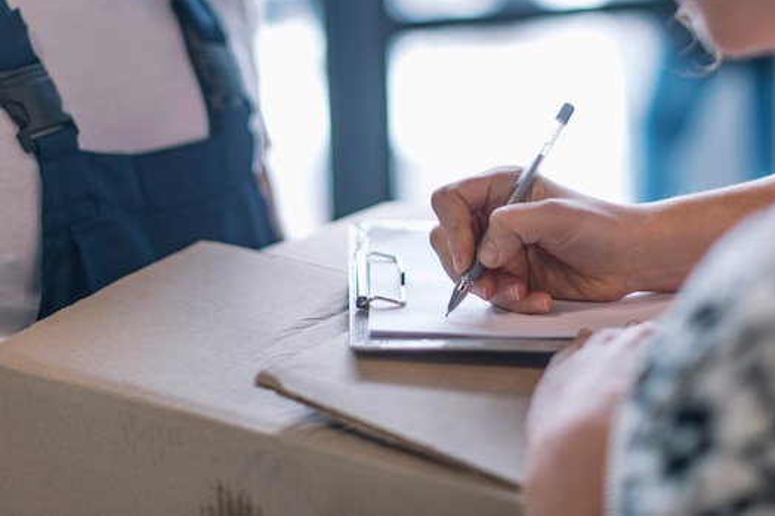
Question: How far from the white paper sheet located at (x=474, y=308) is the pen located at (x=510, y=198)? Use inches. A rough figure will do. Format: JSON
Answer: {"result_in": 4}

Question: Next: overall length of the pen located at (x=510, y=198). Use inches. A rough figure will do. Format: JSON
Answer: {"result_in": 6}

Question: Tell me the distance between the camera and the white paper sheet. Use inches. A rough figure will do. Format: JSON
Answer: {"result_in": 39}

